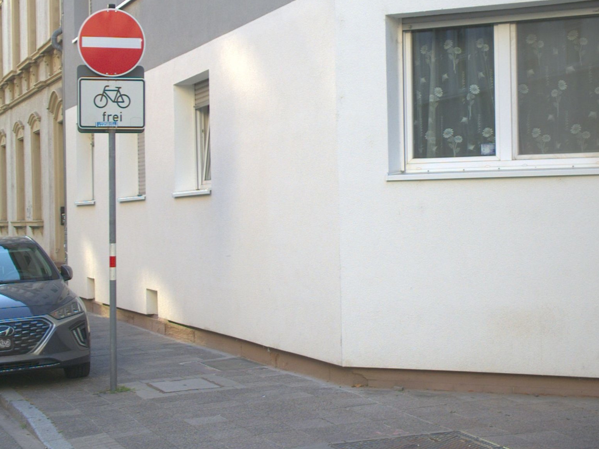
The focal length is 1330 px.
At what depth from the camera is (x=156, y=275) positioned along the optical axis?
17723mm

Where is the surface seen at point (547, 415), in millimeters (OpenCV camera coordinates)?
(1845, 1411, 9948)

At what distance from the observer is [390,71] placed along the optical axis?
10.9m

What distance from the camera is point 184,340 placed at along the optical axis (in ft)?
54.7

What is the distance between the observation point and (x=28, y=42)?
30124 mm

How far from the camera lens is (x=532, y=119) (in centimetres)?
1074

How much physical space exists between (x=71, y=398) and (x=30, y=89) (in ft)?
60.3

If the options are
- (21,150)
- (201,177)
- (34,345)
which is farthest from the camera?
(21,150)

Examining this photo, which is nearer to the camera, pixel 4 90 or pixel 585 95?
pixel 585 95

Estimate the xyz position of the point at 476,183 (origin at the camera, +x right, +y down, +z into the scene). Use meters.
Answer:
(1.39, -0.32, 10.52)

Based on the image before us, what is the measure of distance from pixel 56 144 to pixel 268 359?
45.7ft

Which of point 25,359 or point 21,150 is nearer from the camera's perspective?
point 25,359

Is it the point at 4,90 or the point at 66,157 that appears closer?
the point at 66,157

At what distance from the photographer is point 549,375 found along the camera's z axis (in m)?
10.3

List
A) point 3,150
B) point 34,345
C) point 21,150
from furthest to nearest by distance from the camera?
1. point 3,150
2. point 21,150
3. point 34,345

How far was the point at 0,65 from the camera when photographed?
33.9m

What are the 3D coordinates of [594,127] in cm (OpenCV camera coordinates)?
(232, -76, 1053)

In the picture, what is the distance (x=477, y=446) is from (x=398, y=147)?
290 centimetres

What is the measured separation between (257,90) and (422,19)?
3.03 meters

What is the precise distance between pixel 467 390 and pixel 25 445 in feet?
11.5

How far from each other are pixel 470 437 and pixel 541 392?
54.9 inches

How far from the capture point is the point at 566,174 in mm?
10582

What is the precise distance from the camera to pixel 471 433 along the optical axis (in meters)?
9.30
